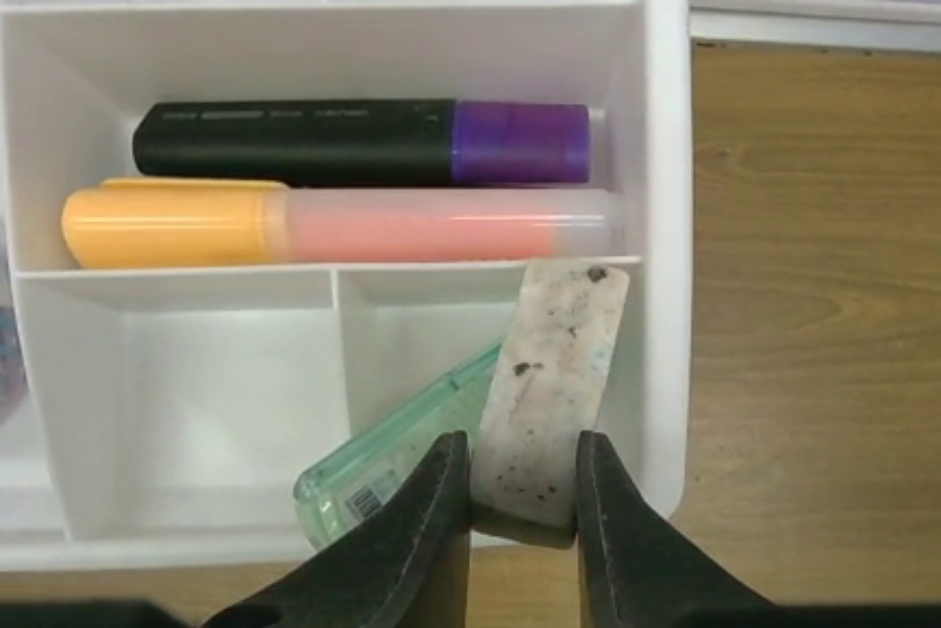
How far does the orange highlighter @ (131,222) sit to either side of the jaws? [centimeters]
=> left 8.0 cm
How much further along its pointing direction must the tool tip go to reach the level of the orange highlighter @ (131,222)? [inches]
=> approx. 1.9 in
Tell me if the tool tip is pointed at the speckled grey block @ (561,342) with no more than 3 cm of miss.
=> yes
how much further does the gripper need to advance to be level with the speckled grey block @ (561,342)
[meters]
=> approx. 0.014 m
